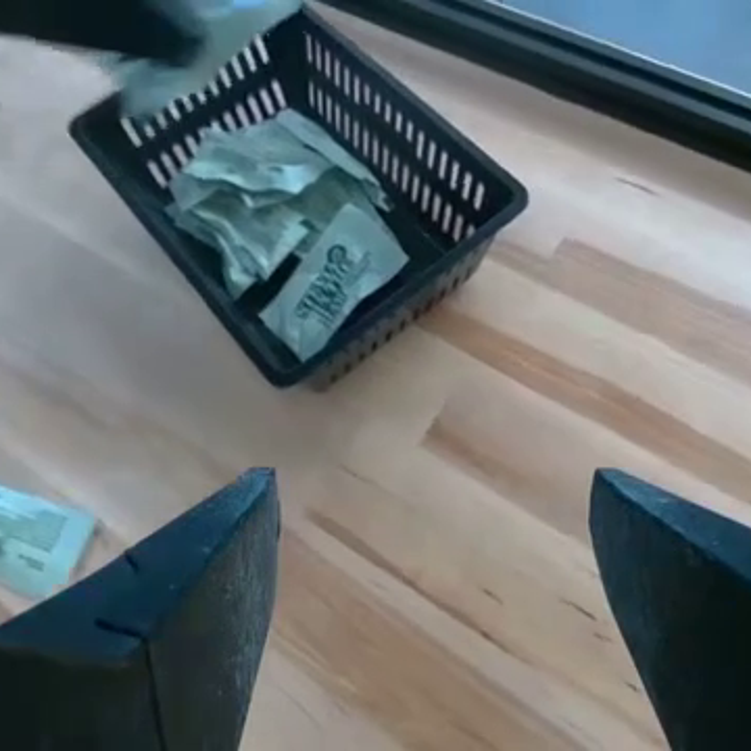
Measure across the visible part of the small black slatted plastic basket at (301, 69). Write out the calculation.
Real span ≈ 11.1 cm
Opposite edges: (182, 270), (407, 90)
Span in pixels = √((407 − 182)² + (270 − 90)²) = 288 px
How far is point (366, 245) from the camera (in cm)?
27.7
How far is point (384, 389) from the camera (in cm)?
27.4
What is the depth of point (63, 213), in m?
0.325
